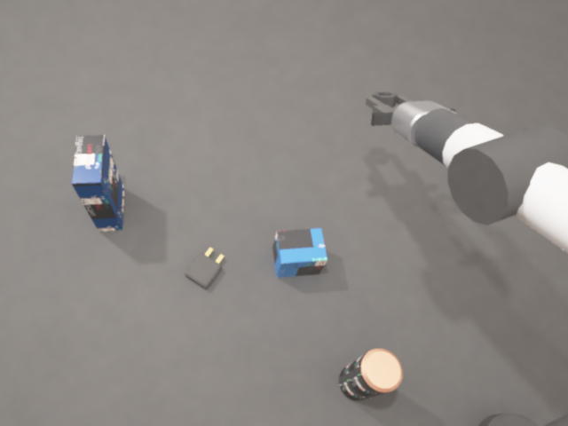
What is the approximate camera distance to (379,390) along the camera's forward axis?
0.576 meters

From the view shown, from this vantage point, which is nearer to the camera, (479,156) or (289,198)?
(479,156)

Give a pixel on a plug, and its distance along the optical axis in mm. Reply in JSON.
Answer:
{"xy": [204, 269], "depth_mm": 737}

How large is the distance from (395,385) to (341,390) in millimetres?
132

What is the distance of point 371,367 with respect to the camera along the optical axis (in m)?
0.585

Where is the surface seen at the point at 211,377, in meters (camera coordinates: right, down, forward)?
(-0.110, 0.249, 0.678)

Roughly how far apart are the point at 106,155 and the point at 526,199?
1.811 feet

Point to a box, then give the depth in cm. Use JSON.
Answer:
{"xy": [299, 252], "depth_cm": 71.7}

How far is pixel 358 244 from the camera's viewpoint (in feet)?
2.666

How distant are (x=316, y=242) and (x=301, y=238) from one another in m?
0.025

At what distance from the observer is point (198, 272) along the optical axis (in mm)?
732

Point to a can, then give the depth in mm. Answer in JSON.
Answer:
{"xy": [371, 375], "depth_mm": 580}

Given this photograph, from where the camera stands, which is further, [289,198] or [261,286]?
[289,198]

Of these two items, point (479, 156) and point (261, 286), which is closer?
point (479, 156)

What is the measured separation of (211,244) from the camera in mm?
777

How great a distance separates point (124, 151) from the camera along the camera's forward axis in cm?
84.1

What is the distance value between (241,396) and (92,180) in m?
0.384

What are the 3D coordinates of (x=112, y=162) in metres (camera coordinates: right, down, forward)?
(-0.276, -0.081, 0.710)

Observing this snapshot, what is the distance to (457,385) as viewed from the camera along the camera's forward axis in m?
0.723

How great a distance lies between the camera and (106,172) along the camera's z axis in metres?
0.662
